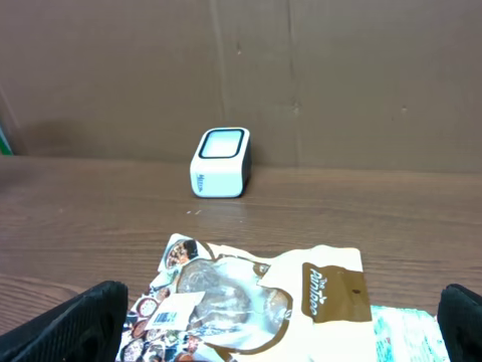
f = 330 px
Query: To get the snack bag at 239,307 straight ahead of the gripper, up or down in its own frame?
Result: Down.
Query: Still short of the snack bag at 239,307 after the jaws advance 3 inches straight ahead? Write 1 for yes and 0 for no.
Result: 1
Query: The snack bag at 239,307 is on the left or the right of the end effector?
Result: Left.
